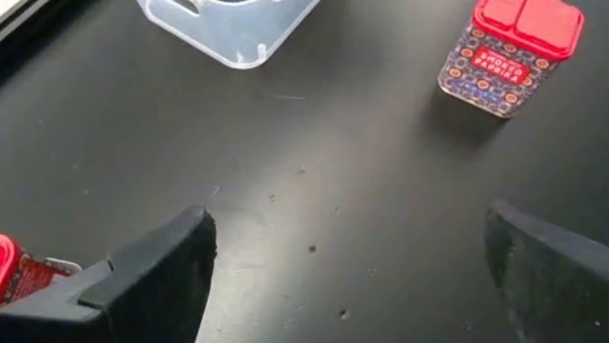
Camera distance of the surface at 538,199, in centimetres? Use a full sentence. The range from the camera to the surface at 538,199 is 31.5cm.
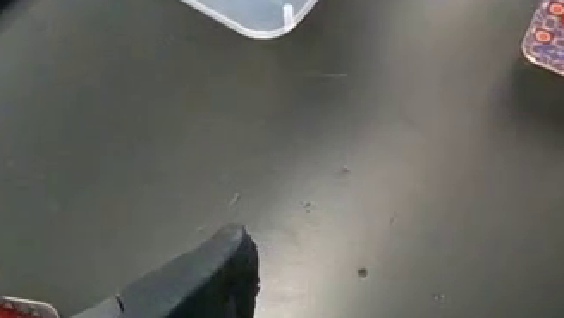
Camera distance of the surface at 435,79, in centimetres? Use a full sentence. The range from the camera to the surface at 435,79 is 33.3cm.
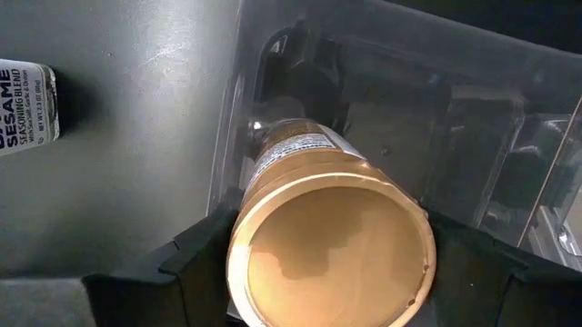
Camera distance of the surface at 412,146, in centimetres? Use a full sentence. The range from the camera to the surface at 412,146 is 20.5cm.
